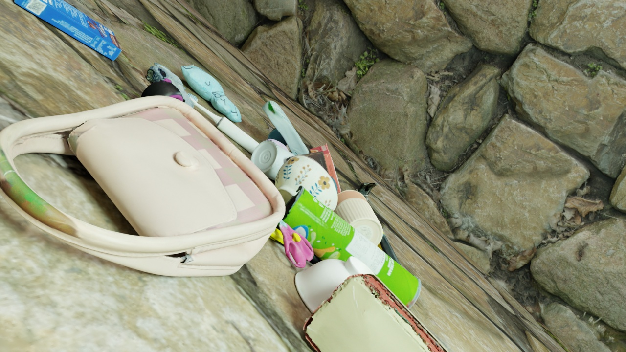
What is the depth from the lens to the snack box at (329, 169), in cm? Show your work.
Edge pixels: (321, 145), (338, 192)
Physical size parallel to the image plane ≈ 11.8 cm
Size in pixels = √((338 - 321)² + (192 - 145)²) = 50 px
Focal length ≈ 450 px
Depth = focal length · physical size / size in pixels = 450 · 11.8 / 50 = 106.2 cm
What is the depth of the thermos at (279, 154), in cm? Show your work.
Edge pixels: (251, 157), (336, 173)
Physical size parallel to the image plane ≈ 17.2 cm
Size in pixels = √((336 - 251)² + (173 - 157)²) = 86 px
Depth = focal length · physical size / size in pixels = 450 · 17.2 / 86 = 90.0 cm
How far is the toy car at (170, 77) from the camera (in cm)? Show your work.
Edge pixels: (146, 74), (194, 104)
Physical size parallel to the image plane ≈ 10.0 cm
Size in pixels = √((194 - 146)² + (104 - 74)²) = 57 px
Depth = focal length · physical size / size in pixels = 450 · 10.0 / 57 = 78.9 cm
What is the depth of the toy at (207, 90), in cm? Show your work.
Edge pixels: (181, 66), (241, 118)
Physical size parallel to the image plane ≈ 17.7 cm
Size in pixels = √((241 - 181)² + (118 - 66)²) = 79 px
Depth = focal length · physical size / size in pixels = 450 · 17.7 / 79 = 100.8 cm
